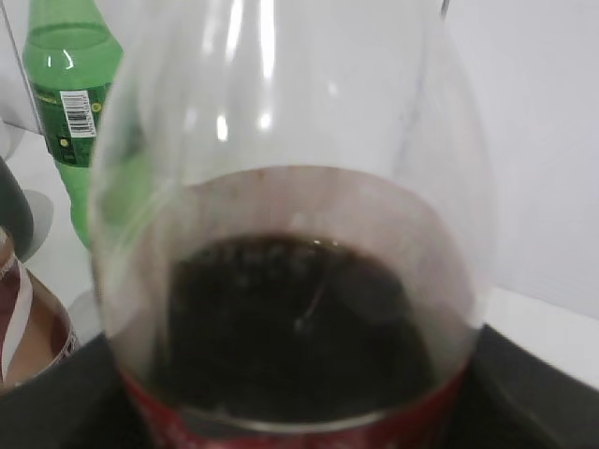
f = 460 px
**Compute the norm of the vector from the surface at (512, 58) to the surface at (511, 308). (Unit: millimetres) Roughly is fine.**
167

**What is the true 3D distance from the surface at (584, 318) to the surface at (547, 148) in millimetres? Roughly is fine.**
123

**I'm wondering how far the surface at (22, 344) is from the surface at (580, 297). (Unit: millimetres) Roughly is fine.**
335

